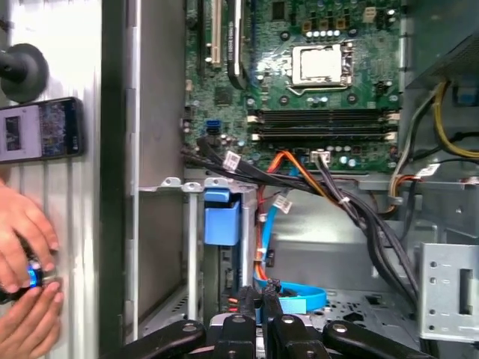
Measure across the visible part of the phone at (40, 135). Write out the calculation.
Physical span ≈ 7.9 cm
Edges: (37, 101), (43, 158)
Apparent span = √((43 - 37)² + (158 - 101)²) = 57 px
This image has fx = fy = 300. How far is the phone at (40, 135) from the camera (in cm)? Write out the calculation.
Depth = focal length · physical span / apparent span = 300 · 7.9 / 57 = 41.6 cm
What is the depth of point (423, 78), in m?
0.298
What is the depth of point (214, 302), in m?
0.218
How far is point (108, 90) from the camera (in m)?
0.208
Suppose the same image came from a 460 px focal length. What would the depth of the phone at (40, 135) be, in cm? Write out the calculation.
Depth = focal length · physical span / apparent span = 460 · 7.9 / 57 = 63.8 cm
